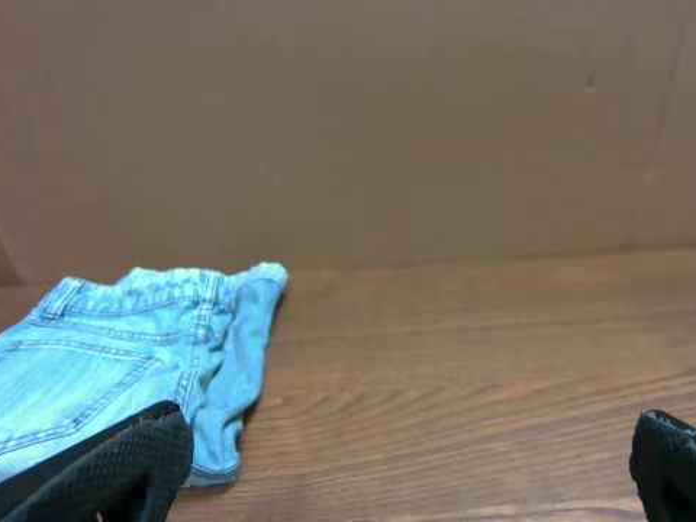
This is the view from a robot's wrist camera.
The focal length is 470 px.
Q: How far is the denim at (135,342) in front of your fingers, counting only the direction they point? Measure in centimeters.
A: 28.4 cm.
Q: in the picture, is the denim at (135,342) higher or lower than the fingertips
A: Higher.
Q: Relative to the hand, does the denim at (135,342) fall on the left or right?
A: Left.
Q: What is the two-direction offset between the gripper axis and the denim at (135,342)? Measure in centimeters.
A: Left 25.6 cm and down 18.5 cm.
